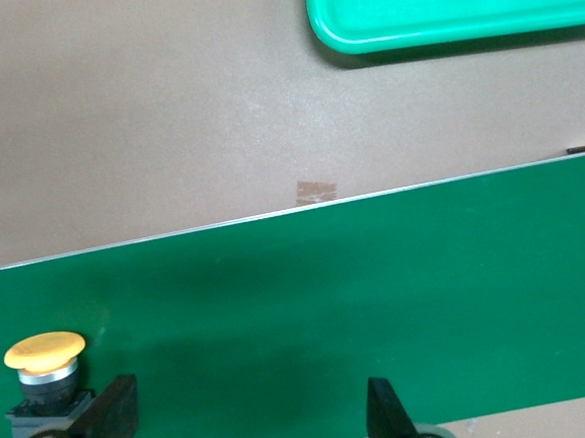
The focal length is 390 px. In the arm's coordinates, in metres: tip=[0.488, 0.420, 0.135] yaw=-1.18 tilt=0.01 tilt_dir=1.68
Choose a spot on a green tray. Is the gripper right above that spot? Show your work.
Green tray: pixel (352, 25)
Going straight down, the gripper lands at: (263, 332)
Gap right in the picture: about 0.063 m
Gap up in the picture: about 0.199 m
Picture right, in the arm's axes = (cos(yaw), sin(yaw)) = (cos(-1.18), sin(-1.18)) = (0.381, -0.925)
Picture up, in the arm's axes = (-sin(yaw), cos(yaw)) = (0.925, 0.381)
Move = gap right * picture right + gap up * picture up = 0.063 * (0.381, -0.925) + 0.199 * (0.925, 0.381) = (0.208, 0.018) m
Target = tip + move = (0.488, 0.420) + (0.208, 0.018) = (0.696, 0.438) m
Length of the move = sqrt(0.208^2 + 0.018^2) = 0.209 m
Lined up (within 0.02 m)? 0.209 >= 0.02, so no
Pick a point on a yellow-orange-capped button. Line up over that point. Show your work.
Yellow-orange-capped button: pixel (41, 354)
Going straight down, the gripper lands at: (263, 332)
Gap right in the picture: about -0.124 m
Gap up in the picture: about -0.006 m
Picture right, in the arm's axes = (cos(yaw), sin(yaw)) = (cos(-1.18), sin(-1.18)) = (0.381, -0.925)
Picture up, in the arm's axes = (-sin(yaw), cos(yaw)) = (0.925, 0.381)
Move = gap right * picture right + gap up * picture up = -0.124 * (0.381, -0.925) + (-0.006) * (0.925, 0.381) = (-0.053, 0.112) m
Target = tip + move = (0.488, 0.420) + (-0.053, 0.112) = (0.435, 0.532) m
Length of the move = sqrt((-0.053)^2 + 0.112^2) = 0.124 m
Lined up before the move (within 0.02 m)? 0.124 >= 0.02, so no
